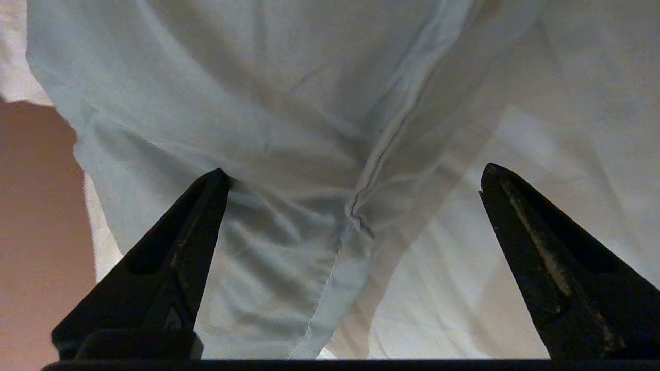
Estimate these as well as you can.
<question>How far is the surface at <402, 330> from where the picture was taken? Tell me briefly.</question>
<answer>256 mm.</answer>
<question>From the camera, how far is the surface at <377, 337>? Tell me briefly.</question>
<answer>Around 281 mm.</answer>
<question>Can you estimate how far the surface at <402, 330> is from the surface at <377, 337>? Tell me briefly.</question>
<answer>roughly 34 mm</answer>
